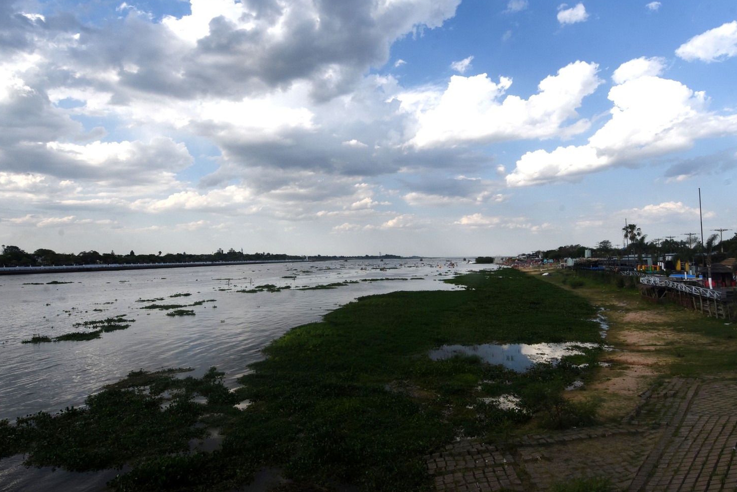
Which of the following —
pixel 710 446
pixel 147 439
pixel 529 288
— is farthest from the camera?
pixel 529 288

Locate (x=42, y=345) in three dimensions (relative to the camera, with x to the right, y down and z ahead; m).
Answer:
(-21.56, 6.57, 26.27)

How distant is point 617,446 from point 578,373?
774 centimetres

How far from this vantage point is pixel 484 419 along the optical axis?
12045 millimetres

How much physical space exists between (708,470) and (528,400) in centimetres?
550

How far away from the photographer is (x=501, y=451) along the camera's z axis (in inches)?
391

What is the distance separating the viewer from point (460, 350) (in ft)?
73.9

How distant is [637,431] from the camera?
10.5 metres

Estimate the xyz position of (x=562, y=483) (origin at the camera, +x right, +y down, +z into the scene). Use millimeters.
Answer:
(4099, 5002, 8323)

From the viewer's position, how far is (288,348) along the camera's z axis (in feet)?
74.6

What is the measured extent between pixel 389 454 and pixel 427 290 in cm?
5225

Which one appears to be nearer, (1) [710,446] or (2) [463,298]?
(1) [710,446]

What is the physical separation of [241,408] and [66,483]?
17.0ft

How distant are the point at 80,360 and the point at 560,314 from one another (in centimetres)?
3431

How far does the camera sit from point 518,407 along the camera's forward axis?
42.9ft

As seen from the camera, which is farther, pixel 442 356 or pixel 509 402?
pixel 442 356

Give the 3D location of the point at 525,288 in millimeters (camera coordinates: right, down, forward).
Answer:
(23901, 6479, 59830)

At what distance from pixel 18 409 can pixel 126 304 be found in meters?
37.9

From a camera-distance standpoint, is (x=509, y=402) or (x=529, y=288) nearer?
(x=509, y=402)

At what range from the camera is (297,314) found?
124ft

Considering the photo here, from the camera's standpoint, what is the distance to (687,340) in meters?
22.1

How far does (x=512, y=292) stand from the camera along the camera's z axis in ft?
176

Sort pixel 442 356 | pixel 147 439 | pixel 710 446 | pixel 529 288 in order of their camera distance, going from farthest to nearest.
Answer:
1. pixel 529 288
2. pixel 442 356
3. pixel 147 439
4. pixel 710 446
